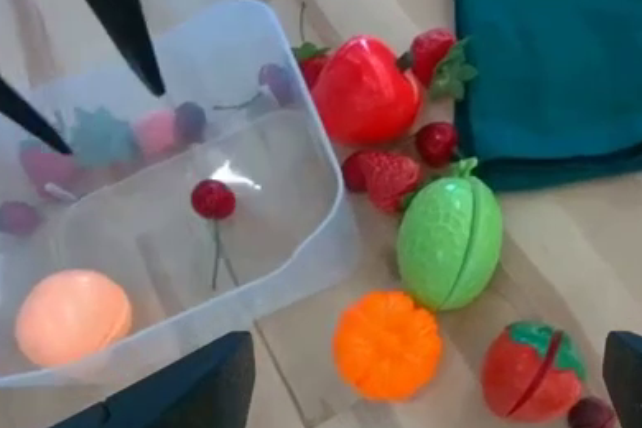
If this photo were flipped left to right, which half would the strawberry at <532, 369> appear in, right or left?
[A] right
[B] left
Answer: B
Approaching the strawberry at <532, 369> to sweep it apart from the big red fruit at <362, 89>: come at it from the left or right, in camera terms?
[A] left
[B] right
Answer: A
